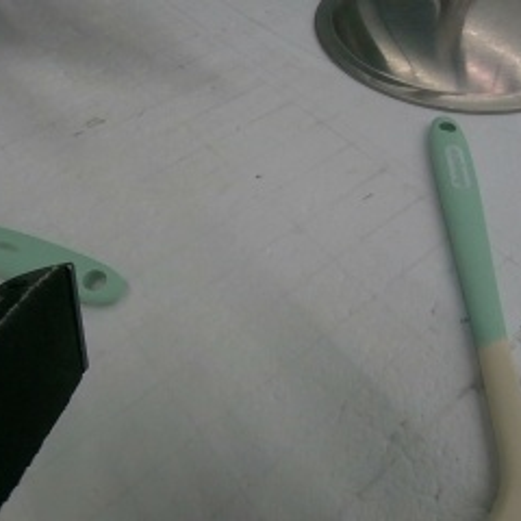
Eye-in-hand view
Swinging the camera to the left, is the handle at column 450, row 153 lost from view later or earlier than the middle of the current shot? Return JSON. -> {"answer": "earlier"}
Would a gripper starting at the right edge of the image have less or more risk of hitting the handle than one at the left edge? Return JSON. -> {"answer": "more"}
